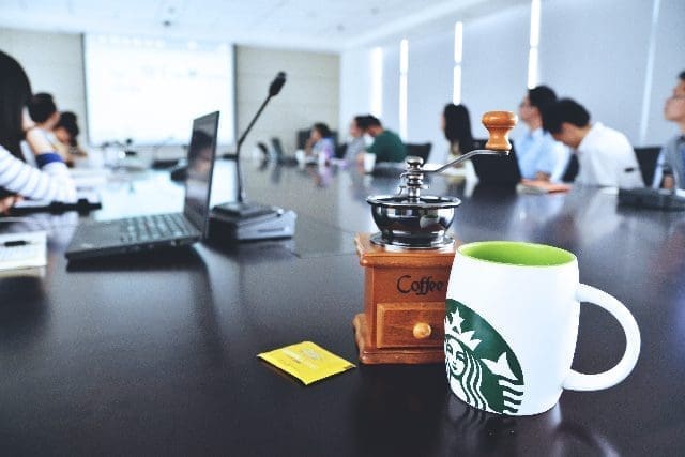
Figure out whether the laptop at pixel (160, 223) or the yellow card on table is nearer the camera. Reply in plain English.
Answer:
The yellow card on table sits closer.
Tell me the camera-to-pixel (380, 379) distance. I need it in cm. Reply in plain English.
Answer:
It's 69.0 cm away.
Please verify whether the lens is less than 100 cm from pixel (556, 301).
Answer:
Yes
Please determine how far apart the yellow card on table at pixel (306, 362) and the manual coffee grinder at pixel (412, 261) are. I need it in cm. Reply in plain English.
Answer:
Estimated: 12.2 cm.
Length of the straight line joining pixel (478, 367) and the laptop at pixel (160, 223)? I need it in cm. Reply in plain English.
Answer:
roughly 67.7 cm
